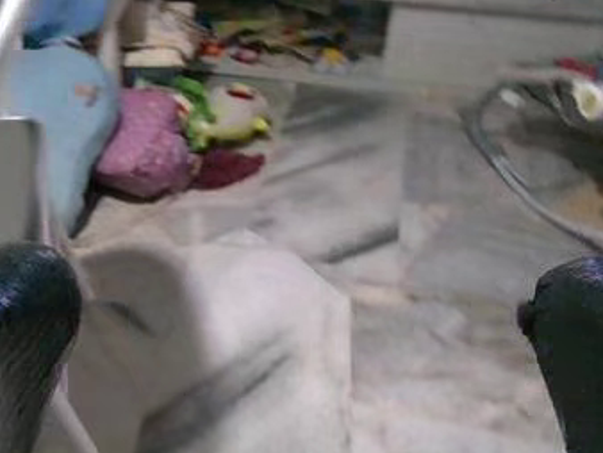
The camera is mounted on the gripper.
camera-to-spot at 279,366 distance: 118.5 cm
camera-to-spot at 157,355 distance: 117.4 cm
camera-to-spot at 131,427 distance: 105.7 cm
camera-to-spot at 173,332 distance: 121.8 cm
camera-to-spot at 473,359 distance: 124.4 cm
camera-to-spot at 338,378 distance: 117.8 cm
range to the spot at 329,350: 122.6 cm
